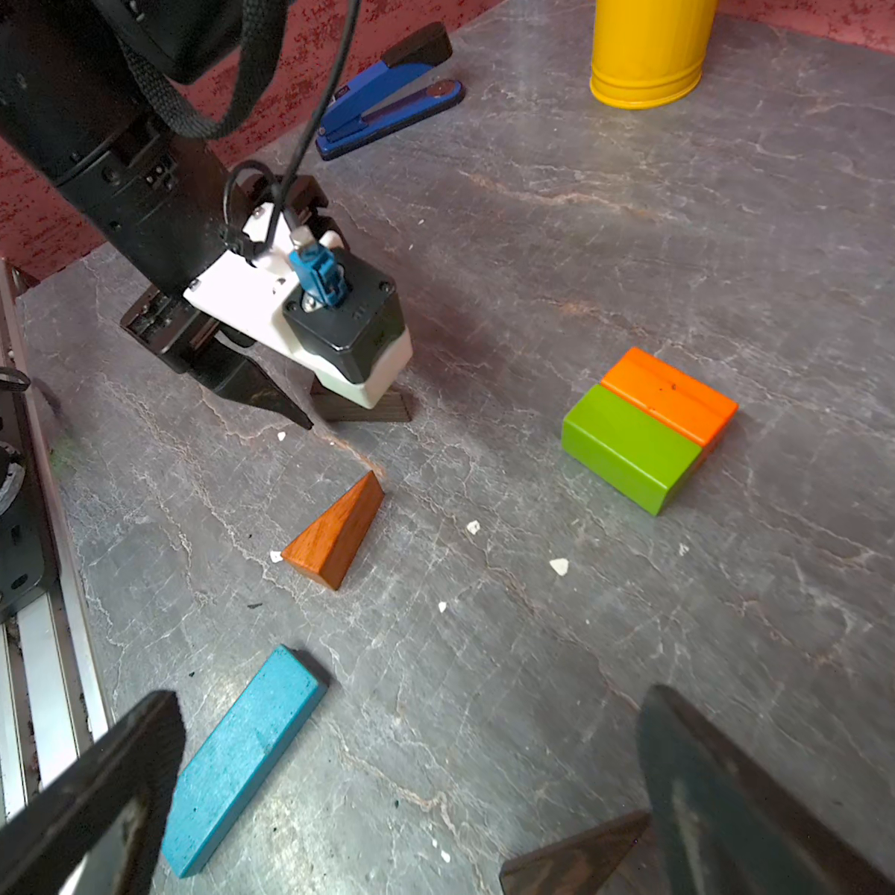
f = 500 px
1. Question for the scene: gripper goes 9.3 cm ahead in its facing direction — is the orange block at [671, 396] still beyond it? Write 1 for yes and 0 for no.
1
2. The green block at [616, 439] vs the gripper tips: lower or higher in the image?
Higher.
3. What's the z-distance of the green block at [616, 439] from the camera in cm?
Approximately 25.4 cm.
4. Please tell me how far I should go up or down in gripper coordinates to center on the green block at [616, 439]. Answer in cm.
Down by 2.6 cm.
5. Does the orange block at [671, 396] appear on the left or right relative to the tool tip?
Right.
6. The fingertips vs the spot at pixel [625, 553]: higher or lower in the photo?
Lower.
